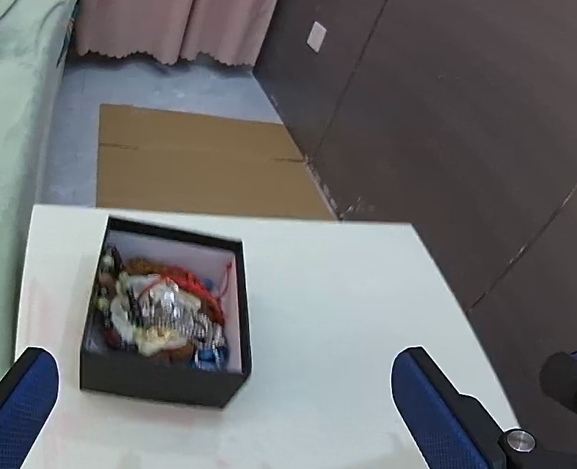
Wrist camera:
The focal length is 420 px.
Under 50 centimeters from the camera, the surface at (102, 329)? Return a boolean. true
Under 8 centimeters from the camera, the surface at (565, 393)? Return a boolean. false
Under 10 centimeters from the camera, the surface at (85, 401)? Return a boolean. false
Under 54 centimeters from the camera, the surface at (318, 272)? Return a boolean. true
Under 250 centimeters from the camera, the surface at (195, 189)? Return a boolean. true
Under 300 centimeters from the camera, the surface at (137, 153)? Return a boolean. true
